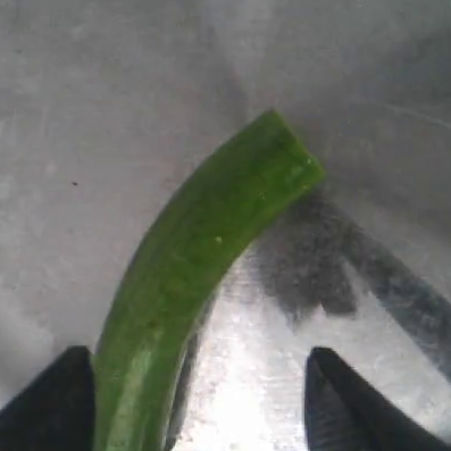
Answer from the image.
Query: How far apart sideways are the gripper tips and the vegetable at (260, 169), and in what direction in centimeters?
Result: 1.6 to the right
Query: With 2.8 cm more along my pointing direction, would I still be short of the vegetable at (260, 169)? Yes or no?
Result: Yes.
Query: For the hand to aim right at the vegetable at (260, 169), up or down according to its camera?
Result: up
